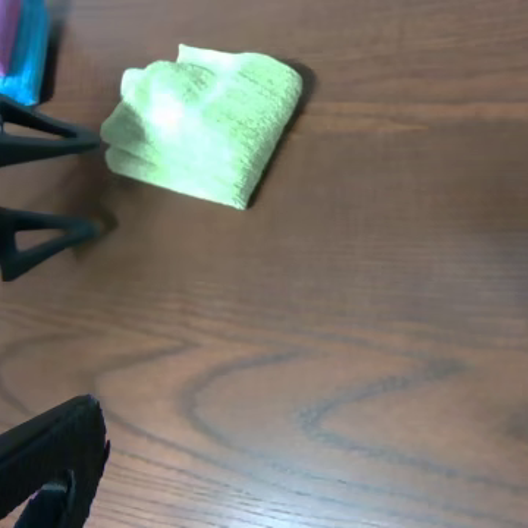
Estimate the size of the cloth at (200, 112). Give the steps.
Actual span ≈ 12.6 cm
Edge pixels: (176, 190), (219, 51)
Span in pixels = √((219 − 176)² + (190 − 51)²) = 145 px
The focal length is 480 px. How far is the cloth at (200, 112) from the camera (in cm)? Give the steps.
Depth = focal length × actual span ÷ span in pixels = 480 × 12.6 ÷ 145 = 41.7 cm
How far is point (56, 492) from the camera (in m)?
0.083
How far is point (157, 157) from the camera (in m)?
0.401
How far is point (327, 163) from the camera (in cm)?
38.6
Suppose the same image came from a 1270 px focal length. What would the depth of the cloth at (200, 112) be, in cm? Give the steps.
Depth = focal length × actual span ÷ span in pixels = 1270 × 12.6 ÷ 145 = 110.4 cm
